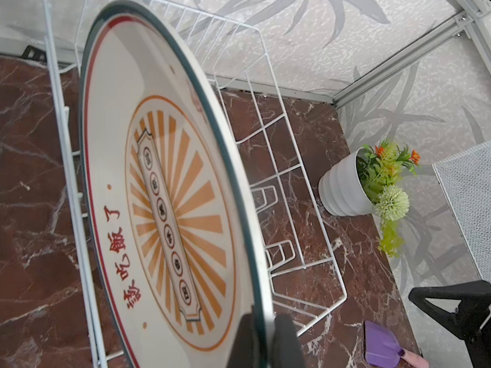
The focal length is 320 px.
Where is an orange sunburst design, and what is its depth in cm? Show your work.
Location: (193, 219)
Edges: (162, 97), (199, 349)
Size in pixels = √((199 - 162)² + (349 - 97)²) = 255 px
True size ≈ 10.9 cm
Distance from the camera = focal length × true size / size in pixels = 320 × 10.9 / 255 = 13.7 cm
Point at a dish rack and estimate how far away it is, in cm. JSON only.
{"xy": [224, 43], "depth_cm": 57.5}
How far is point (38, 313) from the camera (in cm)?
32.5
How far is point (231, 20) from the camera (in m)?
0.522
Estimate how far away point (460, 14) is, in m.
0.715
